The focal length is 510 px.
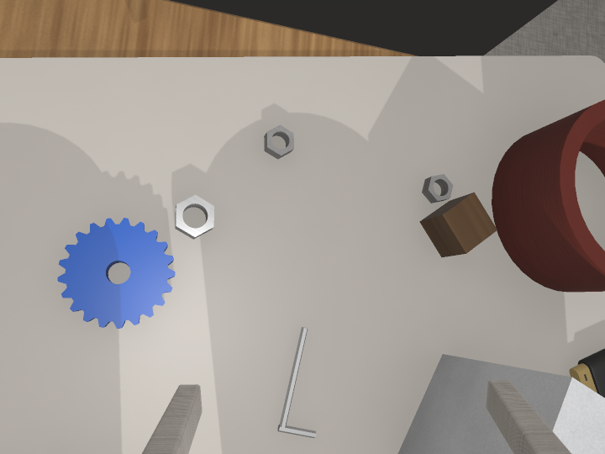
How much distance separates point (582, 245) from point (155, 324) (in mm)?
190

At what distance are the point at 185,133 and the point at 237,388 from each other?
11.6cm

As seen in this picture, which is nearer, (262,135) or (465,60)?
(262,135)

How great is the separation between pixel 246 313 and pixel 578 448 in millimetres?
135

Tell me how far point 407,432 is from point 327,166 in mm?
133

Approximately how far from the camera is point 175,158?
0.748 ft

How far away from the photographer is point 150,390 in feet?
0.694

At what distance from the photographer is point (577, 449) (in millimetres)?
170

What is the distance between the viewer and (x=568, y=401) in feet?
0.564

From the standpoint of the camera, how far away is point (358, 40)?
0.899m

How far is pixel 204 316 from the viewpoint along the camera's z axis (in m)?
0.222

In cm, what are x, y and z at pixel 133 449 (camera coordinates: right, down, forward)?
(-6.9, 9.0, 20.7)

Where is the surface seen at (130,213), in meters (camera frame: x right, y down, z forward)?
(-0.074, -0.006, 0.219)

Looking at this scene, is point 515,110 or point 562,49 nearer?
point 515,110

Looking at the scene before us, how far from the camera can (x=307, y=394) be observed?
23.0 cm

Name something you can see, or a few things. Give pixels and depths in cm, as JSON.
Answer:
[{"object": "nut", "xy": [201, 205], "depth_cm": 22.0}, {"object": "plug", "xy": [591, 372], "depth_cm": 26.4}, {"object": "cube", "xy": [459, 225], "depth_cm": 23.9}, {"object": "hex key", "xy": [291, 390], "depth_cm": 22.5}, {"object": "gear", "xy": [97, 266], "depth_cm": 20.1}]

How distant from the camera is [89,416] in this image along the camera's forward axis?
0.204m

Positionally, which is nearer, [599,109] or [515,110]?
[599,109]
